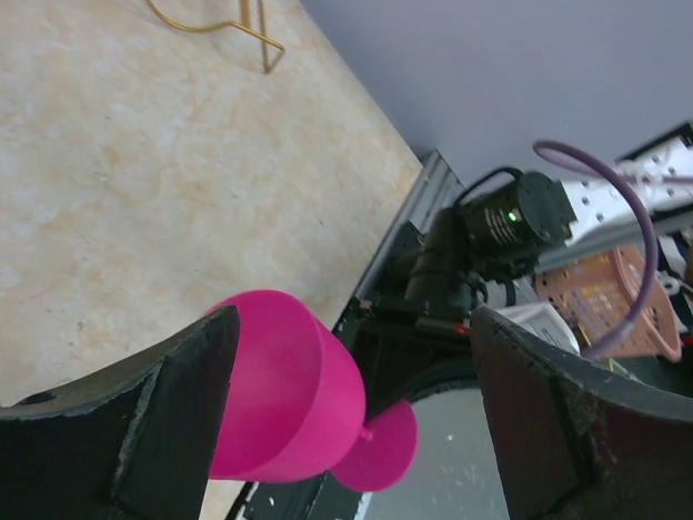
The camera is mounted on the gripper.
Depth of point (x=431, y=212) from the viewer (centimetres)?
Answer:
71.3 cm
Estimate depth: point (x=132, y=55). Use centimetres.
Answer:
43.1 cm
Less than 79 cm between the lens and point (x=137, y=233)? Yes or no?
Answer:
yes
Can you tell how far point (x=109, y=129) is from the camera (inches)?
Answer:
15.4 in
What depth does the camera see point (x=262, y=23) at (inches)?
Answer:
22.9 in
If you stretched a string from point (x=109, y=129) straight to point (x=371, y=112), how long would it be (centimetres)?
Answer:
41.5 cm
